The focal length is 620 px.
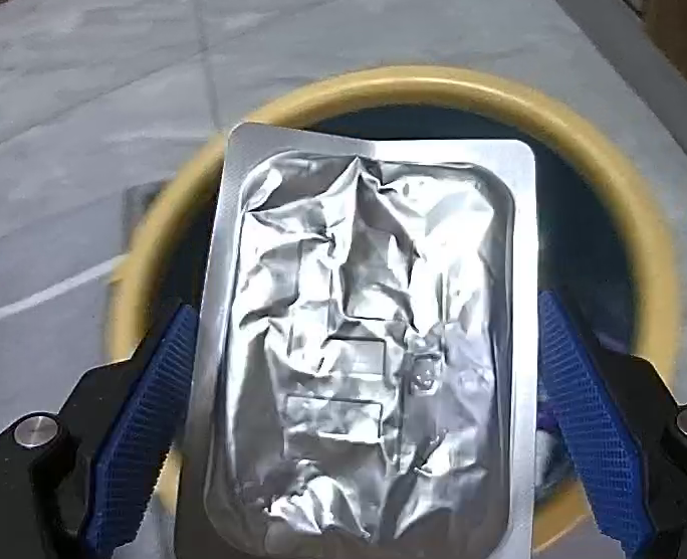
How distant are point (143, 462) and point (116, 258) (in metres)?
0.284

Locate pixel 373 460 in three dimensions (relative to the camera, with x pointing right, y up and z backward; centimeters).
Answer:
(0.5, -3.4, -11.2)

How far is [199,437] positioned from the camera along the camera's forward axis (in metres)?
0.115

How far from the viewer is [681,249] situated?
0.506m

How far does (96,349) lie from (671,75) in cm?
52.6

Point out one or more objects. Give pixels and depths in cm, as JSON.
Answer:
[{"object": "yellow-rimmed dark round bin", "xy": [655, 250], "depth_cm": 24.2}, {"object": "crinkled silver foil blister pack", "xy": [364, 341], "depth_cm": 11.6}]

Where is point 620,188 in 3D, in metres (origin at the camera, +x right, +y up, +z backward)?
(0.126, 0.038, -0.260)

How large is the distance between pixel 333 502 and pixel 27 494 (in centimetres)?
6.0

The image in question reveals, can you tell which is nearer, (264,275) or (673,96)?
(264,275)

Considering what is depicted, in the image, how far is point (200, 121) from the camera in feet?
2.386

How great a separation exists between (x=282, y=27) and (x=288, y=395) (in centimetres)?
75.1

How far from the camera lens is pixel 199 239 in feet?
1.088

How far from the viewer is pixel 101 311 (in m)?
0.336

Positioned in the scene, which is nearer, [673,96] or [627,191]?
[627,191]

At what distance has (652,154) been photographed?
0.556m

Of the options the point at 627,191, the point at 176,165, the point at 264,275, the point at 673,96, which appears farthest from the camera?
the point at 176,165

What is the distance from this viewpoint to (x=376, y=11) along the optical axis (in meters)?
0.745

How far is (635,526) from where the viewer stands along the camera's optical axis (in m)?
0.068
